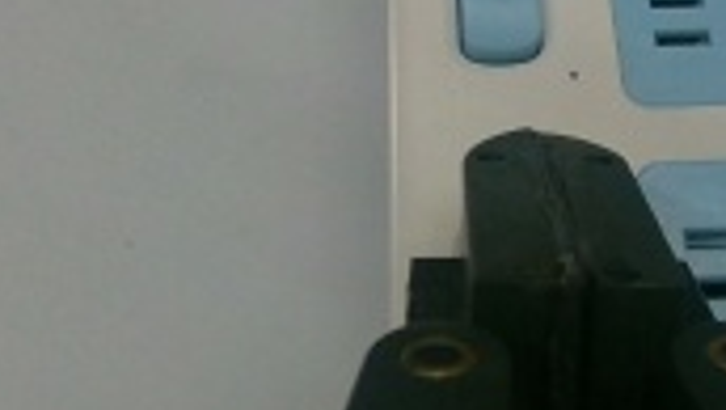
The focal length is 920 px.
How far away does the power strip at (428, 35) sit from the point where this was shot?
about 0.127m
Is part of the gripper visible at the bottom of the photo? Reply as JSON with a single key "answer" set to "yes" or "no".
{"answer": "yes"}
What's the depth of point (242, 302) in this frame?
about 0.144m
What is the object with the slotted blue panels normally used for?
Plugging in electrical devices
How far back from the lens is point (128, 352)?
about 0.143m
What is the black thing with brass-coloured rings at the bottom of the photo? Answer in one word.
Gripper
